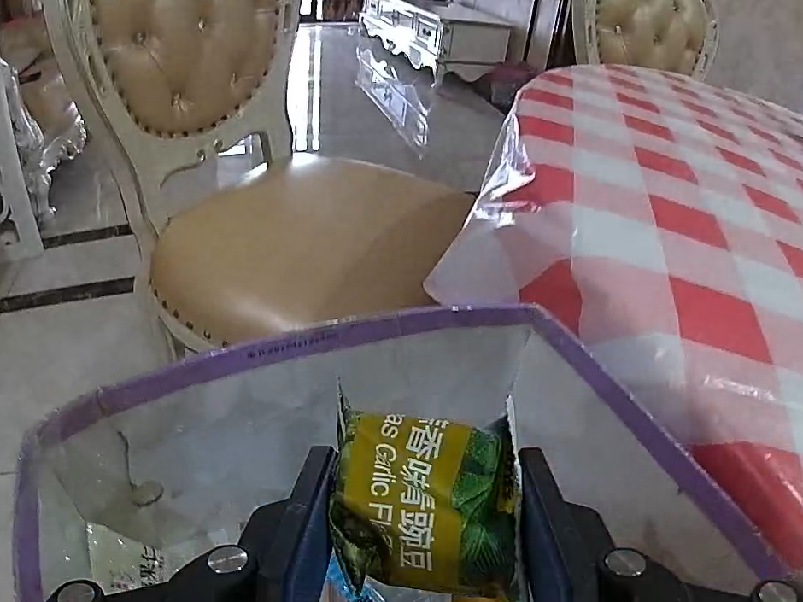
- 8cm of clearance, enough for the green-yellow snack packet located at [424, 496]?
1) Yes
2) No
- 1)
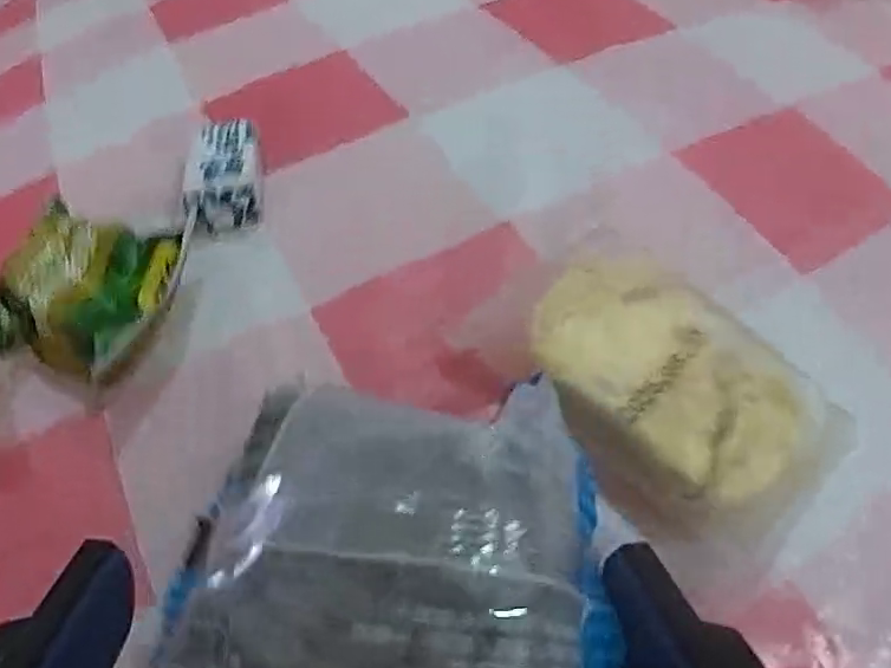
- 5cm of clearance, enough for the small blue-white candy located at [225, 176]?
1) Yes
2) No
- 1)
